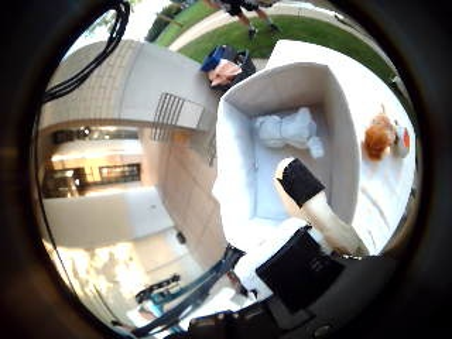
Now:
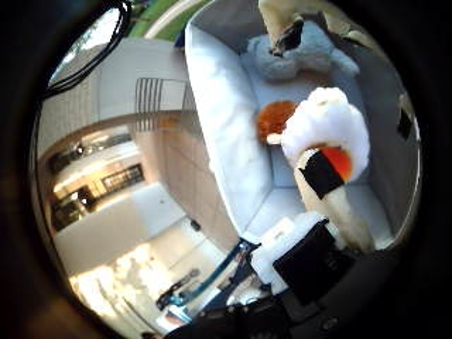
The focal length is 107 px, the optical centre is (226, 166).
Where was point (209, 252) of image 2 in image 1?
[188, 266]
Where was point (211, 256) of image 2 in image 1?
[188, 270]
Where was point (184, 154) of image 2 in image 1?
[186, 168]
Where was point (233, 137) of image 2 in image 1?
[234, 185]
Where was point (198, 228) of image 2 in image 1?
[183, 241]
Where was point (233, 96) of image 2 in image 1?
[239, 159]
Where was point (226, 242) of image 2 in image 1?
[207, 259]
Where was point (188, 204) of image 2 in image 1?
[179, 215]
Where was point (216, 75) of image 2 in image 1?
[232, 146]
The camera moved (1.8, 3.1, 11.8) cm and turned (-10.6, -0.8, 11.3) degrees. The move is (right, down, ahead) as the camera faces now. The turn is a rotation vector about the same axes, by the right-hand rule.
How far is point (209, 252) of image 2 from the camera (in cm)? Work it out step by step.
Match in image 1: (188, 266)
Lens distortion: too large to triangulate
Depth by eye ~ 239.6 cm
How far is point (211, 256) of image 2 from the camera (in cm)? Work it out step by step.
Match in image 1: (188, 270)
Lens distortion: too large to triangulate
Depth by eye ~ 230.0 cm
